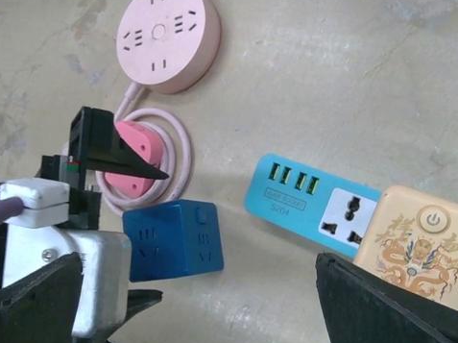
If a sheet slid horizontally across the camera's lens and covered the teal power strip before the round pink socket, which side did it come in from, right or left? Right.
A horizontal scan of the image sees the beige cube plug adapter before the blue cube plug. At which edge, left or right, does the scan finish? Left.
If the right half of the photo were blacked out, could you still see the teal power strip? No.
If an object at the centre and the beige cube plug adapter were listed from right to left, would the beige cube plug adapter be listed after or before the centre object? Before.
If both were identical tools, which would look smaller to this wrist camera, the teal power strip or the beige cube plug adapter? The teal power strip.
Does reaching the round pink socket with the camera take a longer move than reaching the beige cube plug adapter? Yes.
